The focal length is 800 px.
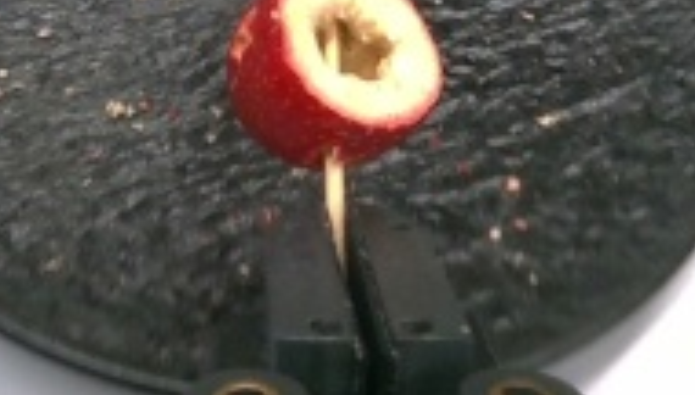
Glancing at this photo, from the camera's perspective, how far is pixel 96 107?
166 mm

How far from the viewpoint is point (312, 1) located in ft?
0.314

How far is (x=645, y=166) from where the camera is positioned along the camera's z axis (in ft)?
0.568

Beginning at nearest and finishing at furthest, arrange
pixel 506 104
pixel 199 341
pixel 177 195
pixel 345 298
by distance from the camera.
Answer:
pixel 345 298 < pixel 199 341 < pixel 177 195 < pixel 506 104

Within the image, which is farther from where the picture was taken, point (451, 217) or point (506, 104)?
point (506, 104)

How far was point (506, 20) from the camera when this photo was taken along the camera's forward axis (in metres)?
0.200

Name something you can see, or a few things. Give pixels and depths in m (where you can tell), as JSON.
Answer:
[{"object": "round black plate", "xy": [31, 64], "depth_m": 0.168}, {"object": "thin wooden skewer", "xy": [331, 181]}]

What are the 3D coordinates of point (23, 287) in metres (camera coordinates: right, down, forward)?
(-0.056, 0.015, 0.132)

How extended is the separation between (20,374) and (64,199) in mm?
35

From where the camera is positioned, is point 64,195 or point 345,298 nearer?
point 345,298

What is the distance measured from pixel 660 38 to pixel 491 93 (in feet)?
0.137

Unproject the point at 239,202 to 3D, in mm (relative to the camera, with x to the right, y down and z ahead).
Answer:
(-22, 1, 160)

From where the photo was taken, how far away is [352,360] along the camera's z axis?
3.10 inches

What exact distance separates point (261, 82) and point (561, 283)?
0.267 ft

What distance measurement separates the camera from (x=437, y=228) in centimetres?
16.3

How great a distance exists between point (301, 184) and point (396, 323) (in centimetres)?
9.0

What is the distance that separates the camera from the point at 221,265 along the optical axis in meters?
0.149

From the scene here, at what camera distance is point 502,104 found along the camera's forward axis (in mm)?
185
